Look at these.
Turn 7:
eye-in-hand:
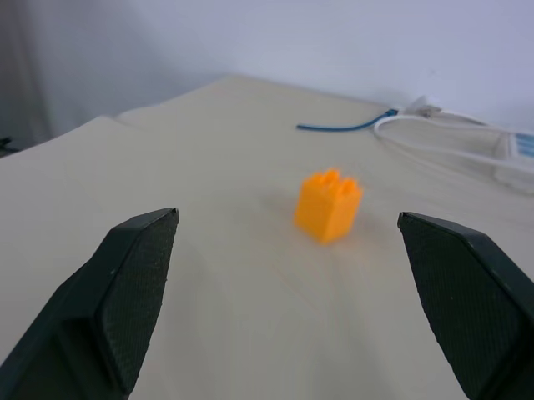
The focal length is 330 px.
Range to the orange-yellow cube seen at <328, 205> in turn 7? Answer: 22.5 cm.
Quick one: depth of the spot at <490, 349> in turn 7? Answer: 6.3 cm.
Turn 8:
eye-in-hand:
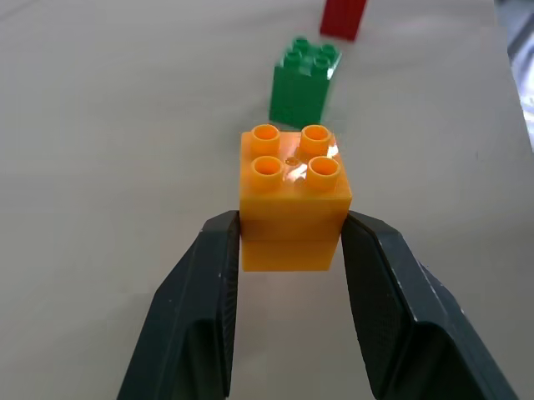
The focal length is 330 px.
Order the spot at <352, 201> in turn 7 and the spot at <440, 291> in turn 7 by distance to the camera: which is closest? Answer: The spot at <440, 291> in turn 7.
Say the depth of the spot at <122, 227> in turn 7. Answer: 7.6 cm.
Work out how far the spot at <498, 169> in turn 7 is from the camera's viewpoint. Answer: 39.8 cm.
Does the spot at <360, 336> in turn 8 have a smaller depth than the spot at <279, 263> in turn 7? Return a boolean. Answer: True
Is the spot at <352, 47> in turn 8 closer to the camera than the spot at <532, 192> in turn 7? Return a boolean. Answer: True
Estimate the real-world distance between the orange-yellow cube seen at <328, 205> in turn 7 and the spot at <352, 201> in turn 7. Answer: 2.0 cm.
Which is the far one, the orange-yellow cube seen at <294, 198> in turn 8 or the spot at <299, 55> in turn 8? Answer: The spot at <299, 55> in turn 8.
